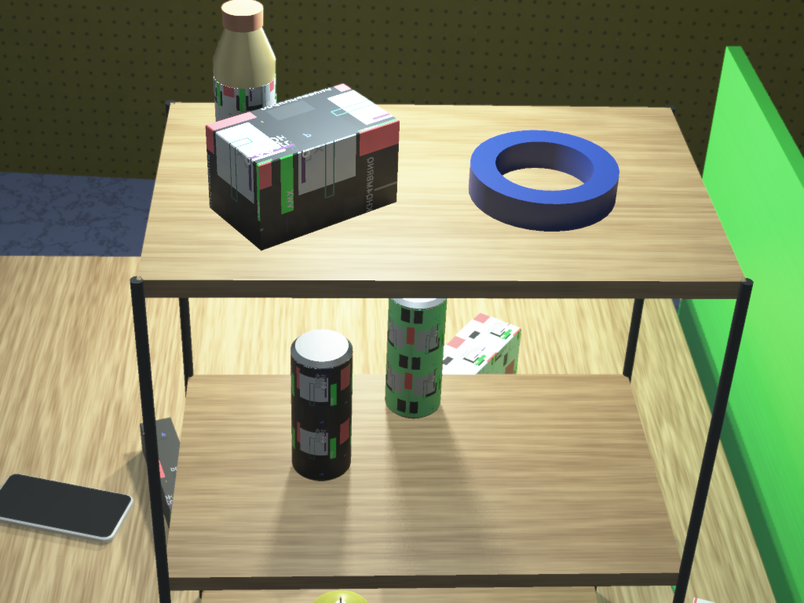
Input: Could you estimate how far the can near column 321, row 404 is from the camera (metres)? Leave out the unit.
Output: 1.18
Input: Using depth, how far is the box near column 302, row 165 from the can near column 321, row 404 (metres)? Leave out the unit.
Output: 0.27
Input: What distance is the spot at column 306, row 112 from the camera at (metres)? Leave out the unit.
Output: 1.03
